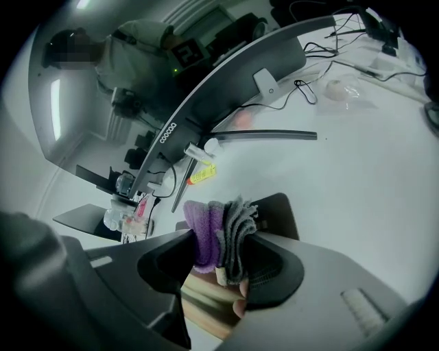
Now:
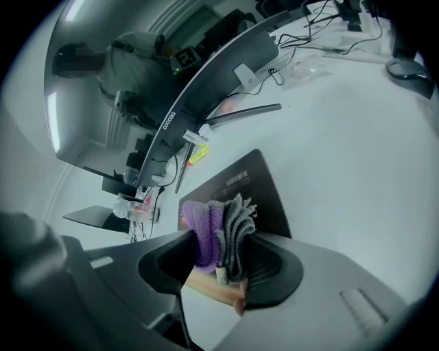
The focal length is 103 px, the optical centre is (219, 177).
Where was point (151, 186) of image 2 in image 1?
[146, 192]
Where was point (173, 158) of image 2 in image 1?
[171, 170]
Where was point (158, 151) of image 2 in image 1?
[155, 163]
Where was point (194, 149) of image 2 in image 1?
[197, 165]
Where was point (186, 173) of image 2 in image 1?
[185, 192]
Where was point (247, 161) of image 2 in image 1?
[267, 205]
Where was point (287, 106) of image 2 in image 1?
[322, 137]
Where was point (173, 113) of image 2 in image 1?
[174, 124]
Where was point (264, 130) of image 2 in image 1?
[292, 165]
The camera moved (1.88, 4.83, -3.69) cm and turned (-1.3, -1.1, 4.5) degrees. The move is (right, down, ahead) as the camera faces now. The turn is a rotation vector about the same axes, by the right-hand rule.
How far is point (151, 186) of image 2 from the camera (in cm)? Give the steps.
Match in image 1: (146, 192)
Lens distortion: too large to triangulate
Depth by eye: about 54.2 cm
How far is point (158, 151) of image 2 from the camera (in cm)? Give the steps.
Match in image 1: (155, 163)
Lens distortion: too large to triangulate
Depth by eye: about 27.5 cm
